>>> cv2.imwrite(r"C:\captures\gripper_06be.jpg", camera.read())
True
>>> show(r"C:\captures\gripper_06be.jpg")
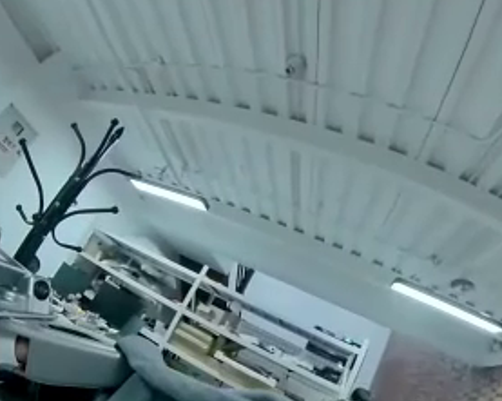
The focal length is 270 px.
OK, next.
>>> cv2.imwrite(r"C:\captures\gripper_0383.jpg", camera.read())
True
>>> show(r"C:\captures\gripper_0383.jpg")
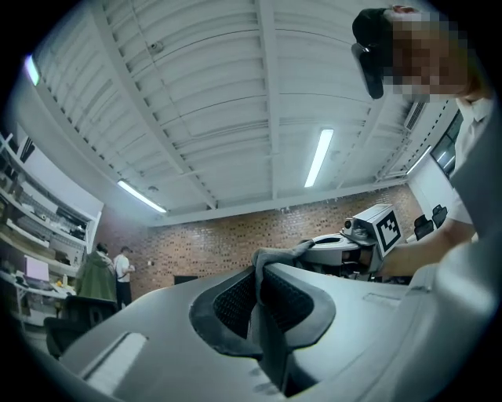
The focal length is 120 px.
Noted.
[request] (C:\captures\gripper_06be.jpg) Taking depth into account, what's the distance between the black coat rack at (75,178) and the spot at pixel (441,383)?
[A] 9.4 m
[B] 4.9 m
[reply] [B] 4.9 m
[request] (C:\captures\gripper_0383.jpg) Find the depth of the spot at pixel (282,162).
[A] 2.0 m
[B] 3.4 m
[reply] [A] 2.0 m
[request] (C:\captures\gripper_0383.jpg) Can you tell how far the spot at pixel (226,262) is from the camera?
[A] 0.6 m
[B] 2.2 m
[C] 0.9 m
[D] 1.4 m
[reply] [B] 2.2 m
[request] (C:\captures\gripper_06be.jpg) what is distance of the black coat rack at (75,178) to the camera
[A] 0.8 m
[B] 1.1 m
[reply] [A] 0.8 m
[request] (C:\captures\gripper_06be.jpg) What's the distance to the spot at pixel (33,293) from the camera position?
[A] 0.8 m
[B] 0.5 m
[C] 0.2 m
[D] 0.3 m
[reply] [C] 0.2 m
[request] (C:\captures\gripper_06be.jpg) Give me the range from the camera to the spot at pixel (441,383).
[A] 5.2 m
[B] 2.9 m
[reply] [B] 2.9 m
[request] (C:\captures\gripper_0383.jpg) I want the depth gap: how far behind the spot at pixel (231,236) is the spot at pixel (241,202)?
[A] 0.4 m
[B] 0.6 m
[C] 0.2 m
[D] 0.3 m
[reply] [A] 0.4 m
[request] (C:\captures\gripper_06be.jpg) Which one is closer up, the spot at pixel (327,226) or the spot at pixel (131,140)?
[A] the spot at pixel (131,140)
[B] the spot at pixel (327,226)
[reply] [B] the spot at pixel (327,226)
